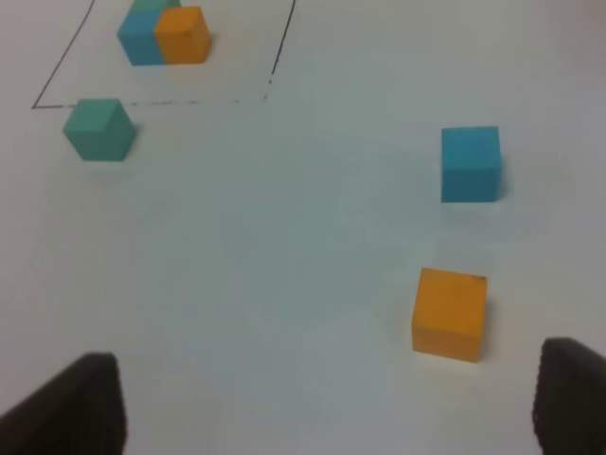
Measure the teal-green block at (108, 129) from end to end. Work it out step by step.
Actual size ≈ 6.4 cm
Opposite edges: (63, 129), (134, 129)
Size in the image = 134 − 63 = 71 px
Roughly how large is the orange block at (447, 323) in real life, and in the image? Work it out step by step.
Actual size ≈ 5.2 cm
Opposite edges: (443, 355), (455, 273)
Size in the image = √((455 − 443)² + (355 − 273)²) = 83 px
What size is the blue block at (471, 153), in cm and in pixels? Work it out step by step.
Actual size ≈ 5.4 cm
Opposite edges: (471, 128), (471, 201)
Size in the image = 201 − 128 = 73 px
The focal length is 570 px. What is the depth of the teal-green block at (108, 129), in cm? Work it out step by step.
Depth = focal length × actual size ÷ size in the image = 570 × 6.4 ÷ 71 = 51.4 cm
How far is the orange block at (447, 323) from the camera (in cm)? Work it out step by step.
Depth = focal length × actual size ÷ size in the image = 570 × 5.2 ÷ 83 = 35.7 cm
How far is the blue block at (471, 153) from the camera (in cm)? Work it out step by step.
Depth = focal length × actual size ÷ size in the image = 570 × 5.4 ÷ 73 = 42.2 cm
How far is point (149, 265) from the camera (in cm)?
45.5
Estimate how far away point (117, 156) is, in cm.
53.2
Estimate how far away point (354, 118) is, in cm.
51.8
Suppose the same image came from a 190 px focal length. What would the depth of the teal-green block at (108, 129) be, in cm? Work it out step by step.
Depth = focal length × actual size ÷ size in the image = 190 × 6.4 ÷ 71 = 17.1 cm
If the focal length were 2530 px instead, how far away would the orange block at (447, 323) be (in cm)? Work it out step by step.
Depth = focal length × actual size ÷ size in the image = 2530 × 5.2 ÷ 83 = 158.5 cm
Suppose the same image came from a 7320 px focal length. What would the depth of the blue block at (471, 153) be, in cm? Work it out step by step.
Depth = focal length × actual size ÷ size in the image = 7320 × 5.4 ÷ 73 = 541.5 cm
